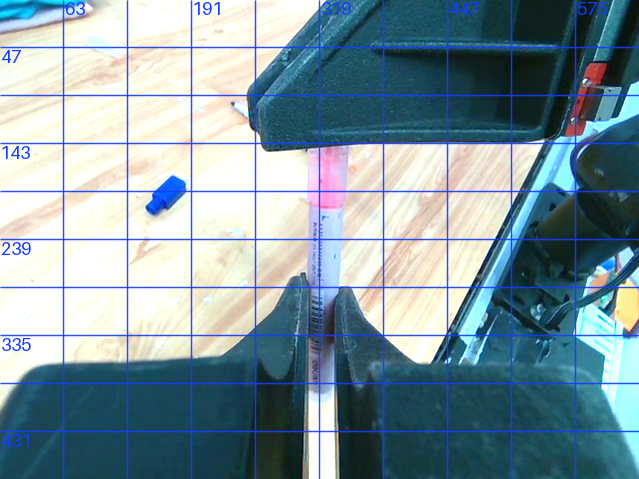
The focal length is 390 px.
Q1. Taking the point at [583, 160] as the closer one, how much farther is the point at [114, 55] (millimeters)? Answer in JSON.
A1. {"value_mm": 64}

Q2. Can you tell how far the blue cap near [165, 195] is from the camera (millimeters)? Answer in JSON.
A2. {"value_mm": 278}

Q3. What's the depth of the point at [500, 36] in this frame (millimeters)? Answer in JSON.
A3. {"value_mm": 106}

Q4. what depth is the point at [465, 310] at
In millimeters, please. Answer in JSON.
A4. {"value_mm": 313}

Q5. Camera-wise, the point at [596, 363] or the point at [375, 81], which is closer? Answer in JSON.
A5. {"value": "point at [375, 81]"}

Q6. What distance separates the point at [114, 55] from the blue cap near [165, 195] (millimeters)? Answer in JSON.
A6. {"value_mm": 183}

